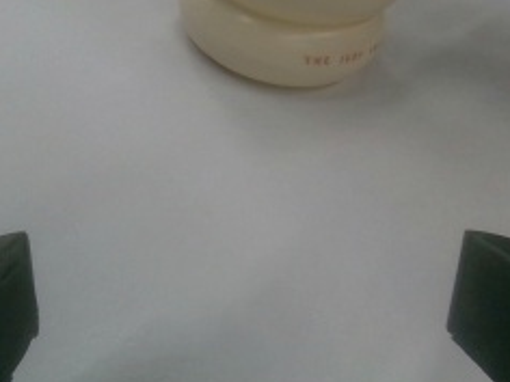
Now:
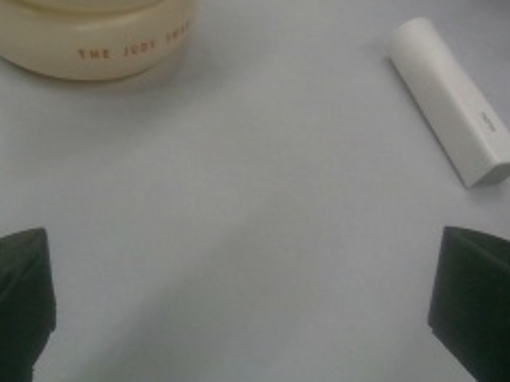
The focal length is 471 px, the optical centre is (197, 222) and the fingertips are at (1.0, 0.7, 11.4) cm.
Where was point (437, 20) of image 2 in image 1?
out of view
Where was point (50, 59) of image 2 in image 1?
[255, 61]
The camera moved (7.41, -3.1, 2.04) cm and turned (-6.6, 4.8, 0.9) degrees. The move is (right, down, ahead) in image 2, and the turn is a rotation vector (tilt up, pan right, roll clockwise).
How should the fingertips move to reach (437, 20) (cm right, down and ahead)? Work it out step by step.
In image 1: out of view, so can't triangulate
Estimated depth ≈ 28.0 cm
Right of the camera ≈ 14.5 cm
Down from the camera ≈ -12.2 cm
Offset = (right, down, depth) − fingertips = (14.5, -12.2, 28.0) − (1.0, 0.7, 11.4) = (13.5, -12.9, 16.6) cm
Between the fingers? no
